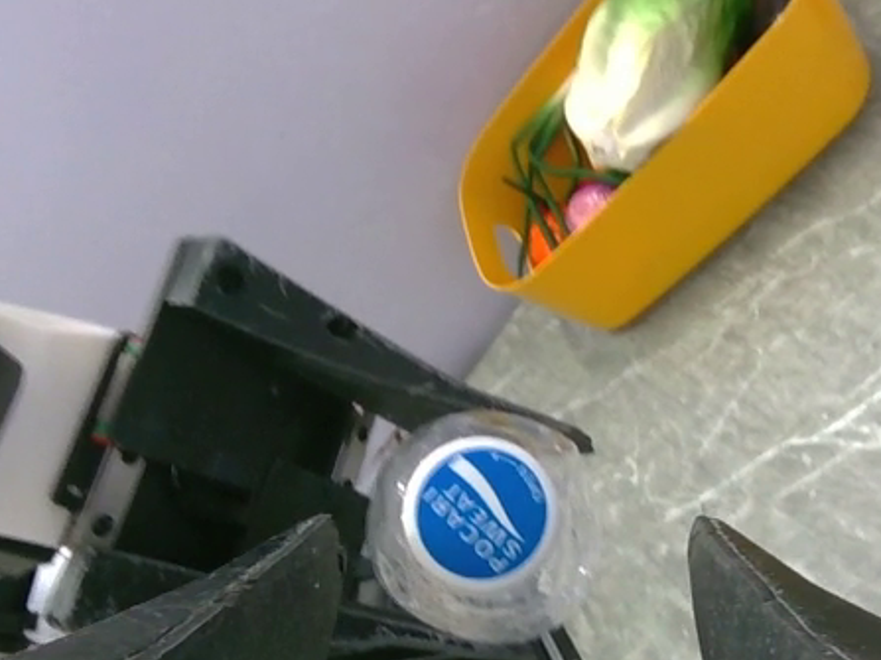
<question>What is the current distance between the fingertips and the yellow basket seen at x=793, y=91 (inches)? Answer in a sentence.</question>
<answer>The yellow basket seen at x=793, y=91 is 17.7 inches away.</answer>
<question>The blue-labelled bottle seen at x=481, y=523 sideways from the fingers: how far (inches)? Tell me briefly.</question>
<answer>Approximately 0.2 inches left.</answer>
